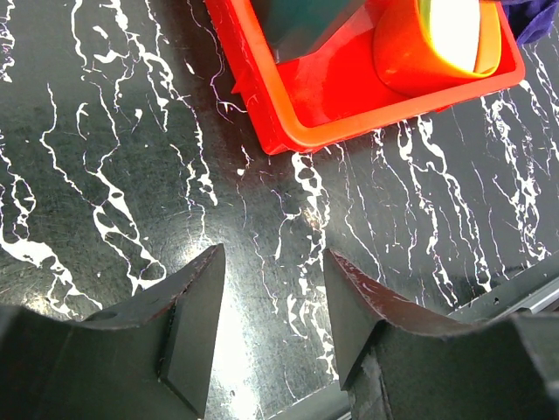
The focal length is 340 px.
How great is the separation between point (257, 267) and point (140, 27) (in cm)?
21.5

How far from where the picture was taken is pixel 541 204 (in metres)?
0.45

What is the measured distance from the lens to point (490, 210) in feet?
1.34

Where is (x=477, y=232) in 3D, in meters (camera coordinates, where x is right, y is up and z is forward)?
(0.229, -0.022, 0.394)

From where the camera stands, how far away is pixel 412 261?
34.8 centimetres

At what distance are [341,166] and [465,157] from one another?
18.1cm

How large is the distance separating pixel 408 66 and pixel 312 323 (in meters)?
0.25

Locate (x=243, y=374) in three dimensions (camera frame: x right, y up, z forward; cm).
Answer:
(-2.9, -12.5, 26.4)

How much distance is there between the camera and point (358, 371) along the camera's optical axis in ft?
0.28

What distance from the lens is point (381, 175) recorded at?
348 mm

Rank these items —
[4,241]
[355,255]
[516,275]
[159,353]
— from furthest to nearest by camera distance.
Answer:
1. [516,275]
2. [355,255]
3. [4,241]
4. [159,353]

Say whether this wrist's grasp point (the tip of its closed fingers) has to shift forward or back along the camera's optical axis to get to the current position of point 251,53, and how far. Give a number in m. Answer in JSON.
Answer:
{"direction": "forward", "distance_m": 0.072}

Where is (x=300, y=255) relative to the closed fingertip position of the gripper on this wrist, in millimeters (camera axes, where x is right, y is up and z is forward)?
(19, -17, 149)

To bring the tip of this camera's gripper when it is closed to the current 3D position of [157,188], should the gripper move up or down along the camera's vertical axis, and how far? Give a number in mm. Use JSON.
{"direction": "up", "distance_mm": 38}

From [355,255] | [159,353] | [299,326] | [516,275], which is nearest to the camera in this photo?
[159,353]

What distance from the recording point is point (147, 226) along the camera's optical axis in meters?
0.25

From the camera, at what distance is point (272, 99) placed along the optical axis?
221mm

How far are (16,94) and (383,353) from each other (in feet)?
0.92

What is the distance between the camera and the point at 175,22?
283 mm

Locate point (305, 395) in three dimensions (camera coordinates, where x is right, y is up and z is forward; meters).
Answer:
(0.020, -0.151, 0.281)

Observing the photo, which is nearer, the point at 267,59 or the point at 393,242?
the point at 267,59

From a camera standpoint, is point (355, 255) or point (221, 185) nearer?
point (221, 185)

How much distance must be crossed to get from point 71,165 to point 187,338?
204mm

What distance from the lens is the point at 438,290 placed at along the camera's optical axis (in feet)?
1.17

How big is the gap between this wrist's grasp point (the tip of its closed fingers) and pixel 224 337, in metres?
0.14

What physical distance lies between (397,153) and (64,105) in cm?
30.4

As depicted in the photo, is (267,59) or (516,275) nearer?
(267,59)
